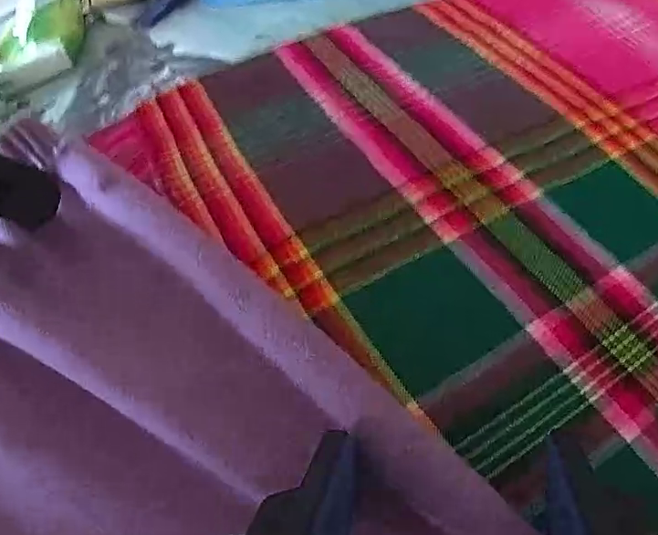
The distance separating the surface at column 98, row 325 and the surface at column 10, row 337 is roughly four centimetres.
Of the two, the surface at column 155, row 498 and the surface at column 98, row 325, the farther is the surface at column 98, row 325.
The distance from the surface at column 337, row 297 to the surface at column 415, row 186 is six centimetres.
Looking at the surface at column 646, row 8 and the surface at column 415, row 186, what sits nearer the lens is the surface at column 415, row 186.
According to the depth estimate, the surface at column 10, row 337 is eighteen centimetres from the camera.
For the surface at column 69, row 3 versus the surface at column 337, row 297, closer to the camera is the surface at column 337, row 297.
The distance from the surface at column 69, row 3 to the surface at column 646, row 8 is sixty-six centimetres.
